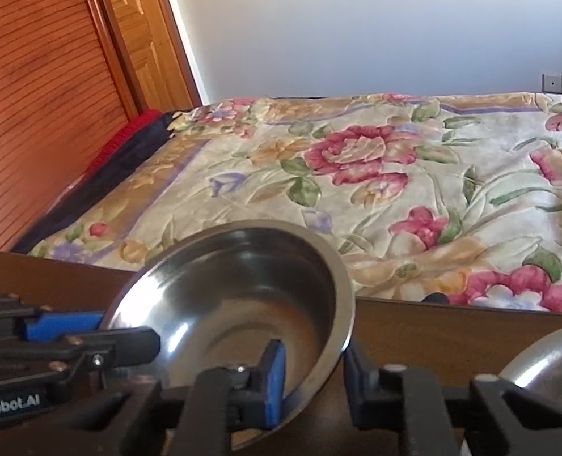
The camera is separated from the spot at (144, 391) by 8.6 centimetres.
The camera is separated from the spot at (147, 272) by 19.9 centimetres.
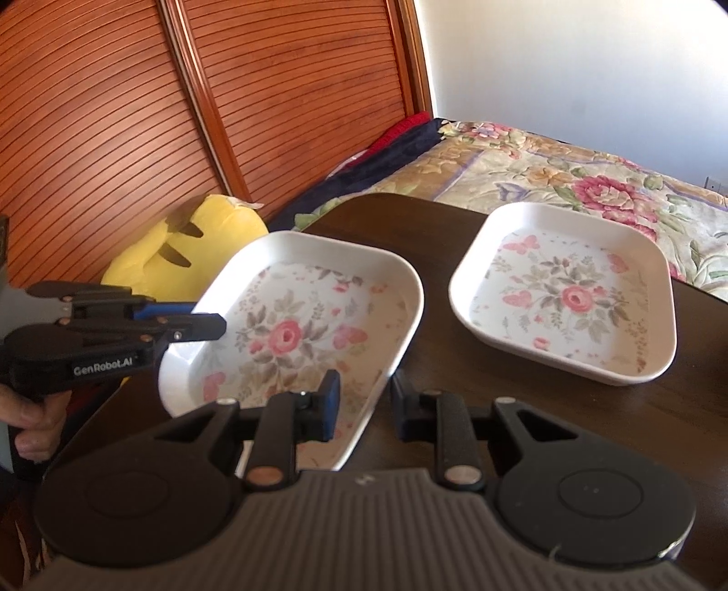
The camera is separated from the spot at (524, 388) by 16.0 centimetres.
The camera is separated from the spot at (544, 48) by 117.4 centimetres.
